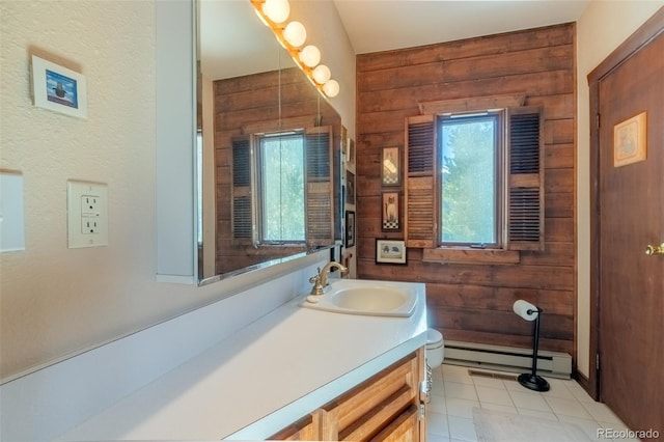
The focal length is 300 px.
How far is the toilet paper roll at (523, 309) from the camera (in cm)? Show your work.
Endpoints: (512, 304), (537, 316)
Actual size ≈ 19.1 cm
Size in pixels = sqrt((537 - 512)^2 + (316 - 304)^2) = 28 px
Depth = focal length * actual size / size in pixels = 300 * 19.1 / 28 = 204.6 cm
